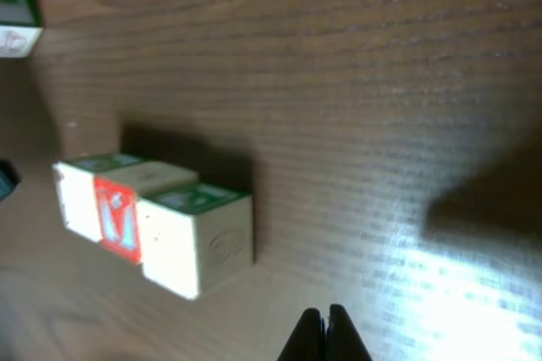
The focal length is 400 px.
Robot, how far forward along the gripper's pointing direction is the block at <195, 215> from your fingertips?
Something like 4.1cm.
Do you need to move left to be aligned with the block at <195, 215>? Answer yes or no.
yes
